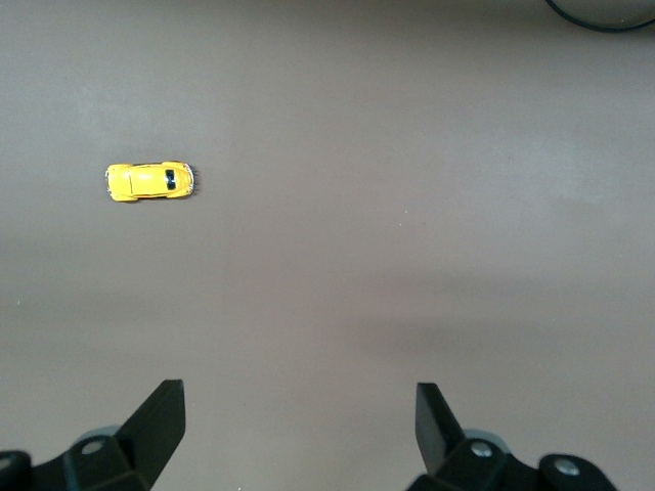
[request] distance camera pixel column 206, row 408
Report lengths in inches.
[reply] about 23 in
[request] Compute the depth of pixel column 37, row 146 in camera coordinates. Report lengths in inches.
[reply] about 20 in
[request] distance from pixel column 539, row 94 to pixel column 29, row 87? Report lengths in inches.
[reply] about 26 in
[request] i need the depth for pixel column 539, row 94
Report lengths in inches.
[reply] about 21 in
